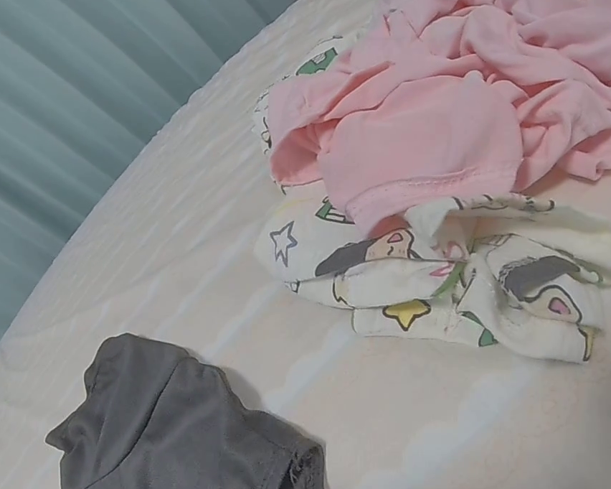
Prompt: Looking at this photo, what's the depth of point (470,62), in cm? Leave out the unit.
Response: 19.5

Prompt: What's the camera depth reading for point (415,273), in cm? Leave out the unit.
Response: 15.5

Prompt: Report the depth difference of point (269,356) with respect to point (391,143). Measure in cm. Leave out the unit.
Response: 2.8

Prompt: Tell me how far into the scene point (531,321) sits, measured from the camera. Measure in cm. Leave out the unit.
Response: 11.1

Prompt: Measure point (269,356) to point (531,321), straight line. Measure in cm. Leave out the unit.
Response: 14.5

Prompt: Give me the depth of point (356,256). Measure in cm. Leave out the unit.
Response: 17.7

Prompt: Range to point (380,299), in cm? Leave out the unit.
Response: 16.4

